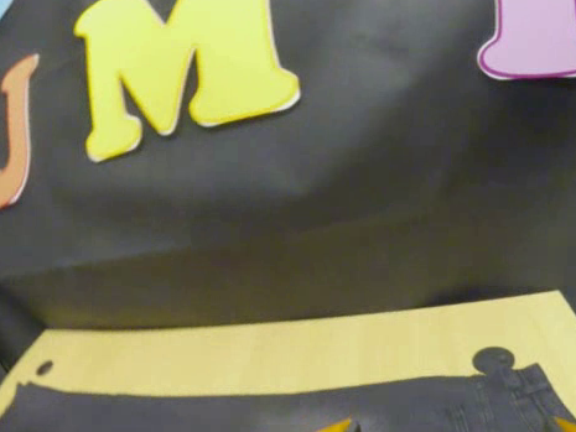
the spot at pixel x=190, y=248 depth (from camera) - 23 inches
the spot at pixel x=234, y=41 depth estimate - 19 inches
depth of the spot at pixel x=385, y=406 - 15 inches
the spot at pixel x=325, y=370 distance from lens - 18 inches
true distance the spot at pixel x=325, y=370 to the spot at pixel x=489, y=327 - 9 inches
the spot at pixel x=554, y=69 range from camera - 15 inches
